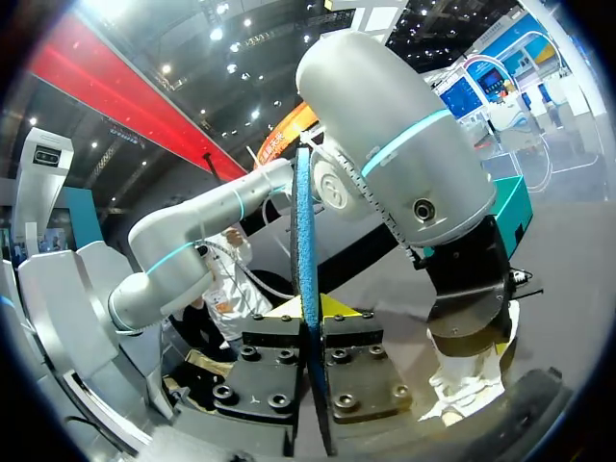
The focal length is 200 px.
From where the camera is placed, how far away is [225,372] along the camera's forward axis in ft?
4.447

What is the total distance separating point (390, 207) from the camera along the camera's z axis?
0.487ft

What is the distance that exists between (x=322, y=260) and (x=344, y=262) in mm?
288

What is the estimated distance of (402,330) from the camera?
44.1 centimetres

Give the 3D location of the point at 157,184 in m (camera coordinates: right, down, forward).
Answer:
(-5.346, -1.293, 5.466)

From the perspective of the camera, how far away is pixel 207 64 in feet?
11.343

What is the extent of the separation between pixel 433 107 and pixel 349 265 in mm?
2688

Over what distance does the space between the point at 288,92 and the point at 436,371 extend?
7.085 meters

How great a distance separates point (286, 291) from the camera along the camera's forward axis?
2.463 meters

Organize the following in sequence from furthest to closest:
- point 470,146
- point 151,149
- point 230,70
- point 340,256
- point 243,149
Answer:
point 243,149 > point 151,149 > point 230,70 > point 340,256 > point 470,146

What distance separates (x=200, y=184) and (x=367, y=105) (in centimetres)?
719.8

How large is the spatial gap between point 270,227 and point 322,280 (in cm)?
97.2

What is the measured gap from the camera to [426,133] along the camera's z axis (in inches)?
4.01

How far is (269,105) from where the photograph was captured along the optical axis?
5.768 m

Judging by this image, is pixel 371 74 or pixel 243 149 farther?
pixel 243 149

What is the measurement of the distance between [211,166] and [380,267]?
22.174 feet

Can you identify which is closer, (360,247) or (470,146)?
(470,146)

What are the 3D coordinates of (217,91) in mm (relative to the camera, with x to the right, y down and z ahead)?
(-2653, -3605, 4377)

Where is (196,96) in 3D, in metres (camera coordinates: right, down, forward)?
(-3.167, -3.422, 4.151)

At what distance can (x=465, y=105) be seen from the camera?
14.381 ft

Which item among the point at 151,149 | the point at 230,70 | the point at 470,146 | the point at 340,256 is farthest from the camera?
the point at 151,149

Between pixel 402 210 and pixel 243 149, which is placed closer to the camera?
pixel 402 210

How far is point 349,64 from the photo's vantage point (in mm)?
108
